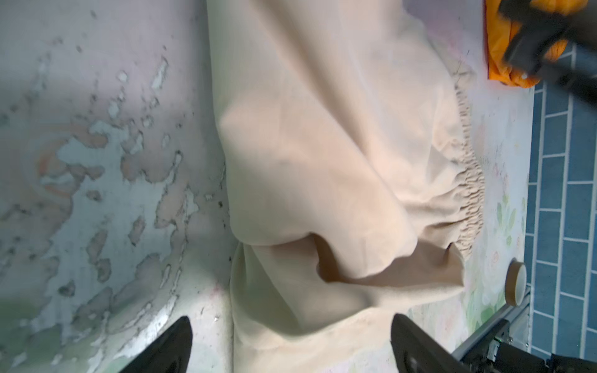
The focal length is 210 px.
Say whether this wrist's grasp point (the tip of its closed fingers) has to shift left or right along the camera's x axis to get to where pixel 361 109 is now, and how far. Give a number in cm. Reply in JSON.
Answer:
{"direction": "right", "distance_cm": 3.9}

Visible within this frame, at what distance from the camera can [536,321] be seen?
1.994 ft

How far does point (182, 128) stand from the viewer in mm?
115

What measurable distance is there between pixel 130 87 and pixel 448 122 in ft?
0.793

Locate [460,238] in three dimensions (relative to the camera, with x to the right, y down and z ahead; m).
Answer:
(0.213, 0.043, 0.263)

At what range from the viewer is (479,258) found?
373mm

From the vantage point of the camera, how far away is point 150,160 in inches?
4.27

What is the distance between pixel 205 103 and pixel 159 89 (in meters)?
0.023

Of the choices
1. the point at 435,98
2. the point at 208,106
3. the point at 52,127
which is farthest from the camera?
the point at 435,98

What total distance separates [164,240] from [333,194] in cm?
9.2

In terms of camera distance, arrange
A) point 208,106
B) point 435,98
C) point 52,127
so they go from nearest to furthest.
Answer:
1. point 52,127
2. point 208,106
3. point 435,98

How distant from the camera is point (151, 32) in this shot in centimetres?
10.6

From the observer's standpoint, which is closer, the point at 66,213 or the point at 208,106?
the point at 66,213

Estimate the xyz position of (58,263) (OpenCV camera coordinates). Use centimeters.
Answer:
(-10.3, 2.5, 9.2)

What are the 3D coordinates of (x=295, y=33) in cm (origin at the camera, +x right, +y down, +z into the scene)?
(0.2, -7.5, 9.9)

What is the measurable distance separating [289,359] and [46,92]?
7.19 inches

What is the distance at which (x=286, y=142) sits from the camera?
9.8 cm

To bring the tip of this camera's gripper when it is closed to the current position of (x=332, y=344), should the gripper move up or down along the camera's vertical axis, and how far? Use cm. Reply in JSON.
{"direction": "down", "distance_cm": 4.5}

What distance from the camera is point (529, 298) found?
0.588m

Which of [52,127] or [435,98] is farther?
[435,98]

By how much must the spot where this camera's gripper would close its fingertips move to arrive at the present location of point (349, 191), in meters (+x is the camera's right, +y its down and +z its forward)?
(0.030, -0.056, 0.012)

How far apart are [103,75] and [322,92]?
0.340 ft

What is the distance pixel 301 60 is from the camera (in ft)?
0.336

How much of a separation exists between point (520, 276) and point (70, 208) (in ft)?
2.460

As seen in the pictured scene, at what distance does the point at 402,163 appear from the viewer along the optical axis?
0.492 ft

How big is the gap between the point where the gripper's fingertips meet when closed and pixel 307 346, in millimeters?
64

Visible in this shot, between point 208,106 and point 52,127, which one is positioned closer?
point 52,127
